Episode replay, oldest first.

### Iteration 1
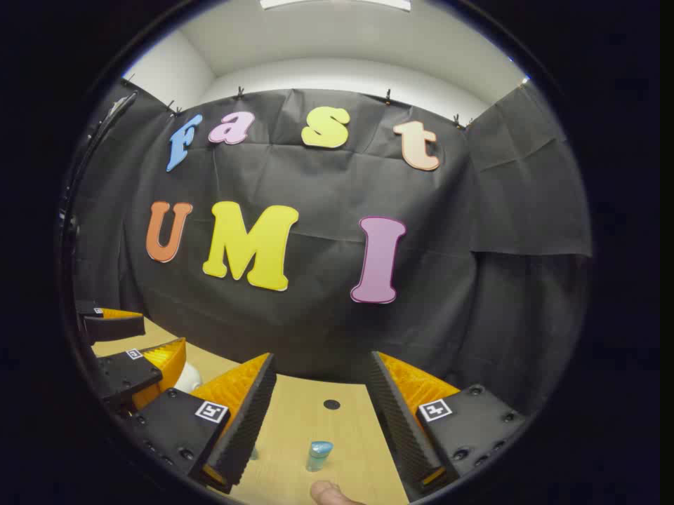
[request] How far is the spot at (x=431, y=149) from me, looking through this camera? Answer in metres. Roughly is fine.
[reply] The spot at (x=431, y=149) appears at a camera distance of 0.83 m.

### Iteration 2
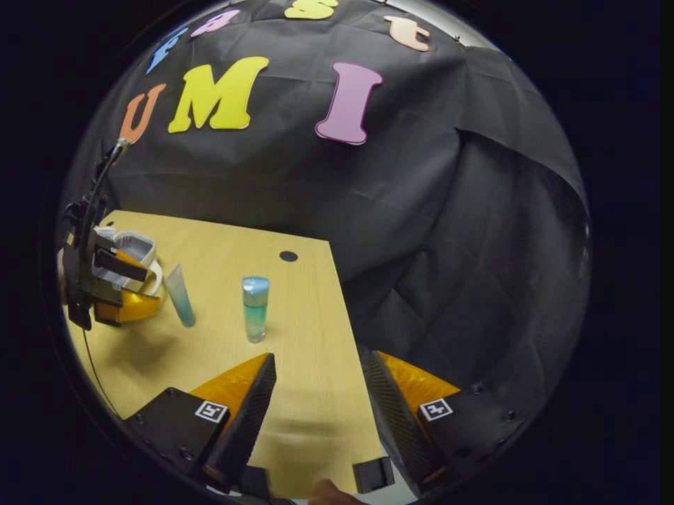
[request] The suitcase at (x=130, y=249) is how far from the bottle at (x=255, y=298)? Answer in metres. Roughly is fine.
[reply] A string stretched from the bottle at (x=255, y=298) to the suitcase at (x=130, y=249) would measure 0.45 m.
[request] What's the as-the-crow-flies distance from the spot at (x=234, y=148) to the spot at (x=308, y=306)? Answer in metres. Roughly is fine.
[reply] The 3D distance between the spot at (x=234, y=148) and the spot at (x=308, y=306) comes to 0.60 m.
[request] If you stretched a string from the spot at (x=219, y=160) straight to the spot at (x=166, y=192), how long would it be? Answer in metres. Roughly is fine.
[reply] As the crow flies, the spot at (x=219, y=160) to the spot at (x=166, y=192) is 0.25 m.
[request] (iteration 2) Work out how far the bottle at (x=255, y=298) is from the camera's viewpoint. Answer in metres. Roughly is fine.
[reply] From where the picture was taken, the bottle at (x=255, y=298) is about 0.30 m away.
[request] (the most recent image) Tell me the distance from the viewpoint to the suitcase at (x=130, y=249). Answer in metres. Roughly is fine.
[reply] As far as I can tell, the suitcase at (x=130, y=249) is 0.43 m from the camera.
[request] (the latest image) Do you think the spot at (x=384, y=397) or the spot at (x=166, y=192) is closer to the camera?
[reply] Between the spot at (x=384, y=397) and the spot at (x=166, y=192), the lens is nearest to the spot at (x=384, y=397).
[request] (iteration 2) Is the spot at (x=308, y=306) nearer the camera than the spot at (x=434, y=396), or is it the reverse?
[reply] Measured from the camera, the closer of the spot at (x=308, y=306) and the spot at (x=434, y=396) is the spot at (x=434, y=396).
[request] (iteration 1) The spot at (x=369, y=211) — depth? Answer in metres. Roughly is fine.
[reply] The photo places the spot at (x=369, y=211) at a depth of 0.78 m.
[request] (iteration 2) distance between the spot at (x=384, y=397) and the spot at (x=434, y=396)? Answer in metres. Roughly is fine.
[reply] The estimated distance from the spot at (x=434, y=396) to the spot at (x=384, y=397) is 0.03 m.
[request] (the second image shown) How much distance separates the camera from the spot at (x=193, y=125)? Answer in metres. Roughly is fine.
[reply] The distance between the lens and the spot at (x=193, y=125) is 0.54 m.
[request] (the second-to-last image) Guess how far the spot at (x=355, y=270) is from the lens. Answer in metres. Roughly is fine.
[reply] The photo places the spot at (x=355, y=270) at a depth of 0.75 m.
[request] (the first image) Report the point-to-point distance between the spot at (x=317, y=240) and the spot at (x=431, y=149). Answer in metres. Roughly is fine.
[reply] The segment joining the spot at (x=317, y=240) and the spot at (x=431, y=149) has a length of 0.65 m.
